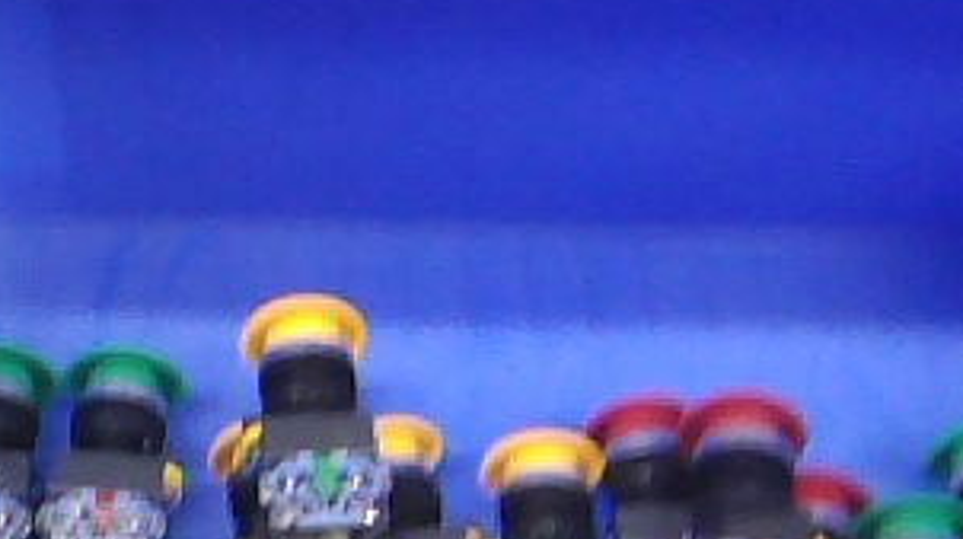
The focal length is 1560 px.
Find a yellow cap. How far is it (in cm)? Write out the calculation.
Location: (298, 317)
Opposite edges: (243, 329), (364, 325)
Apparent size = √((364 - 243)² + (329 - 325)²) = 121 px
True size ≈ 3.6 cm
Depth = focal length · true size / apparent size = 1560 · 3.6 / 121 = 46.4 cm
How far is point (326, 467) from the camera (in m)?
0.432
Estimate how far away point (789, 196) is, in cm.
56.7
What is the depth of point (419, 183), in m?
0.556
